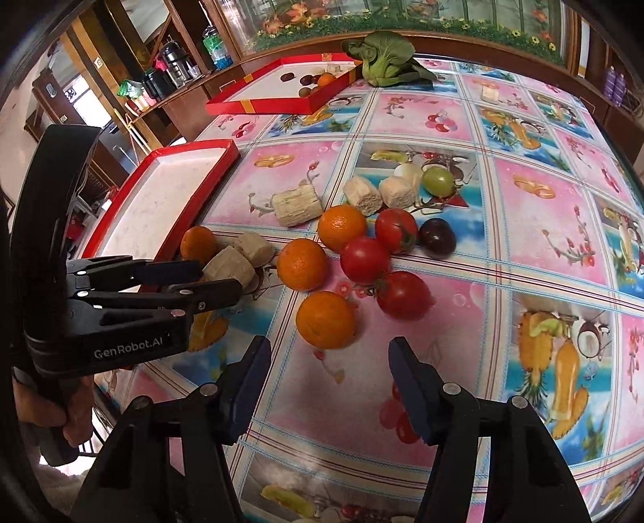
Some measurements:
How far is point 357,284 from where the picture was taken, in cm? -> Around 17.2 cm.
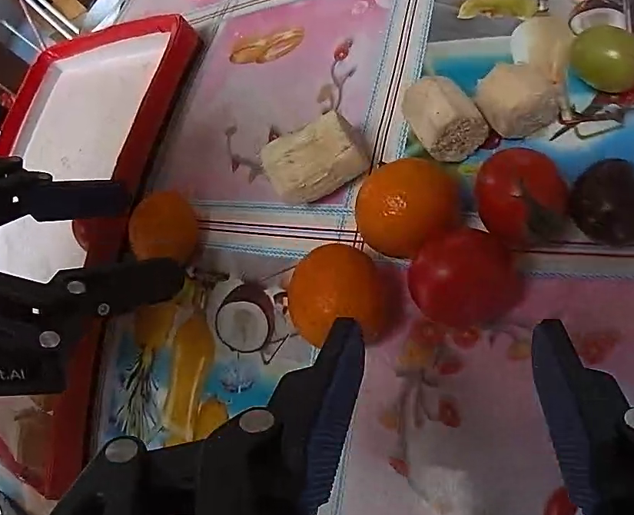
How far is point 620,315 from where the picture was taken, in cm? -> Around 12.6 cm.
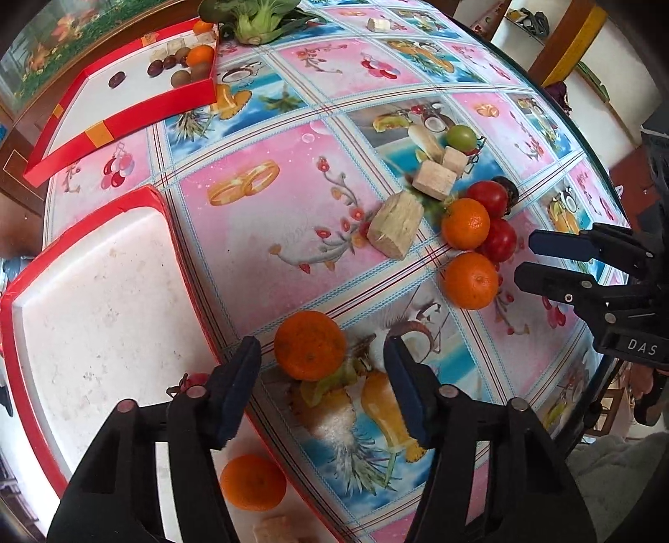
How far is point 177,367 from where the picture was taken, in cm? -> Around 12.9 cm.
